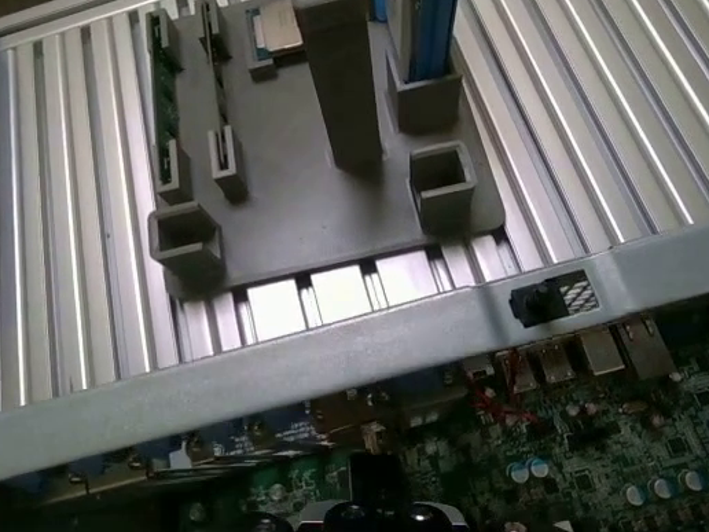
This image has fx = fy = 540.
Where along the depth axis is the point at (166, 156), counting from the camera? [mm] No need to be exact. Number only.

337

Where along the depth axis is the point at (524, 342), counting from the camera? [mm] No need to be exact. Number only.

130

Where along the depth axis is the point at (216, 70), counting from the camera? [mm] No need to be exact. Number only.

362

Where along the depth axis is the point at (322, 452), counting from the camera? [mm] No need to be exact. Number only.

270

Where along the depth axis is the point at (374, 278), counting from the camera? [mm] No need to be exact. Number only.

323

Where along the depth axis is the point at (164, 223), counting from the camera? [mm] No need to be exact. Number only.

303

